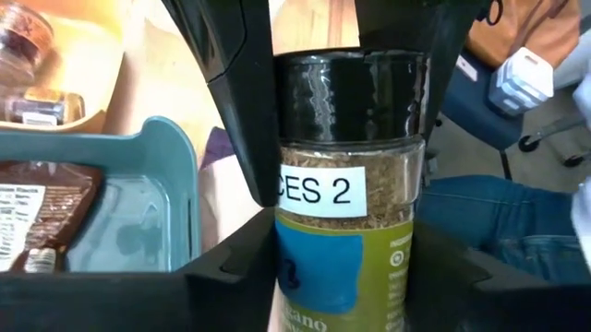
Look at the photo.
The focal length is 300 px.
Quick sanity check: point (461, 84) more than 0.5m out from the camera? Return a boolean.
true
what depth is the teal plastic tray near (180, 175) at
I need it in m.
0.213m
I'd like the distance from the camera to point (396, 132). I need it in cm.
7.1cm
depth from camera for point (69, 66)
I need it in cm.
26.4cm
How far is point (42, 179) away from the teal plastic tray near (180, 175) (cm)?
10.1cm
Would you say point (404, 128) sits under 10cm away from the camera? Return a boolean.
true
